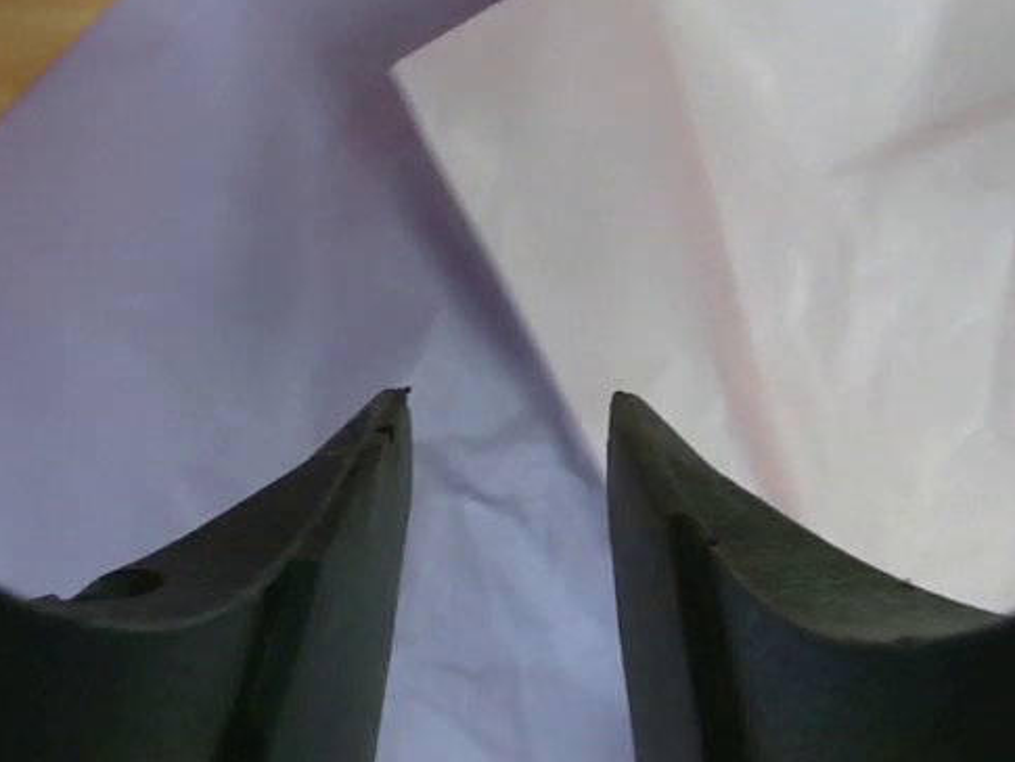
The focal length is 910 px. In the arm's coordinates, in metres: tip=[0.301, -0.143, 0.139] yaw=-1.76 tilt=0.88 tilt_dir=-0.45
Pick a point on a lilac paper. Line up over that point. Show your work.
Lilac paper: pixel (181, 266)
Where the gripper would land: (378, 340)
Offset right in the picture ~ -0.055 m
Offset up in the picture ~ 0.021 m
Picture right, in the arm's axes = (cos(yaw), sin(yaw)) = (cos(-1.76), sin(-1.76)) = (-0.188, -0.982)
Picture up, in the arm's axes = (-sin(yaw), cos(yaw)) = (0.982, -0.188)
Move = offset right * picture right + offset up * picture up = -0.055 * (-0.188, -0.982) + 0.021 * (0.982, -0.188) = (0.031, 0.050) m
Goal = tip + move = (0.301, -0.143) + (0.031, 0.050) = (0.332, -0.093) m
Length of the move = sqrt(0.031**2 + 0.050**2) = 0.059 m
Lined up before the move (within 0.02 m)? 0.059 >= 0.02, so no
